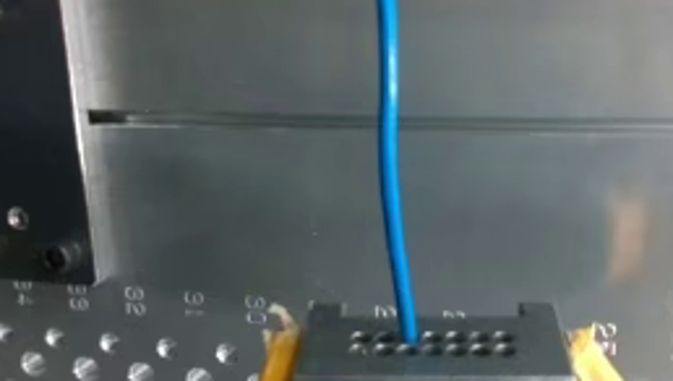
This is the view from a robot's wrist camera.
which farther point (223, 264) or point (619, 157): Point (223, 264).
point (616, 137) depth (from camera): 7 in.
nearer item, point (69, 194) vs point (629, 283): Point (629, 283).
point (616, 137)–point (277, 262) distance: 4 in.
